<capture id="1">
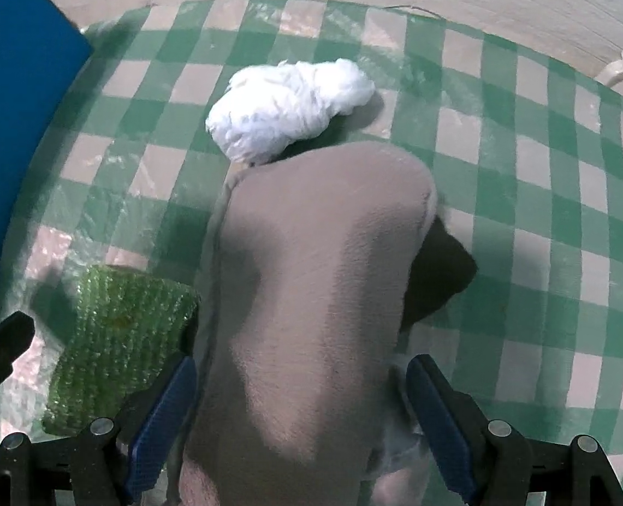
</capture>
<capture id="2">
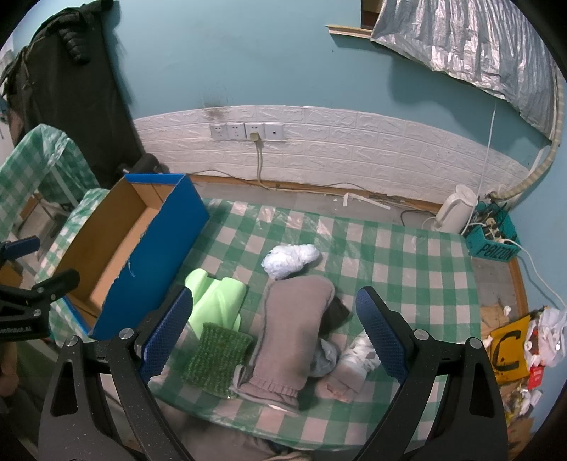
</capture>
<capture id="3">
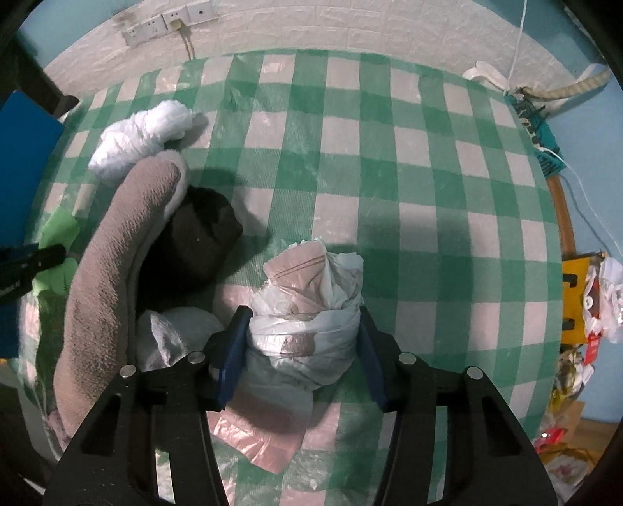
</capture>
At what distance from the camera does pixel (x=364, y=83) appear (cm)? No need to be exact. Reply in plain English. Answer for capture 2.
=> I'd estimate 58 centimetres.
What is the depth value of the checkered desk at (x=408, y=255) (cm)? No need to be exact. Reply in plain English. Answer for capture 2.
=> It's 36 centimetres away.
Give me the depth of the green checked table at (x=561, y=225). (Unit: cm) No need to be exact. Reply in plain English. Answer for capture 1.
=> Roughly 18 centimetres from the viewpoint.
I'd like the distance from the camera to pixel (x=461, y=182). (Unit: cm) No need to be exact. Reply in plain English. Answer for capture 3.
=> Estimated at 16 centimetres.
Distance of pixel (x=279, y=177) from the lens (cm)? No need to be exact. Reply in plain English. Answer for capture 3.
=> Roughly 16 centimetres from the viewpoint.
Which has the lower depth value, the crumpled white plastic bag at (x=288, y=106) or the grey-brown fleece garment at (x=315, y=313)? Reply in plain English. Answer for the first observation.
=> the grey-brown fleece garment
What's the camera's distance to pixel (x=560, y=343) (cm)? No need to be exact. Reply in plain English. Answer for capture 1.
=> I'd estimate 16 centimetres.
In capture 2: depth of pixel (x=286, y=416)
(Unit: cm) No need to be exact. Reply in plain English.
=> Somewhere near 21 centimetres.
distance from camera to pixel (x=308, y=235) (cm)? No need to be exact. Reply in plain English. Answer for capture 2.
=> About 40 centimetres.
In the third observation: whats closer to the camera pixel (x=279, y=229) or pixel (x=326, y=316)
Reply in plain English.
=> Pixel (x=326, y=316) is closest.
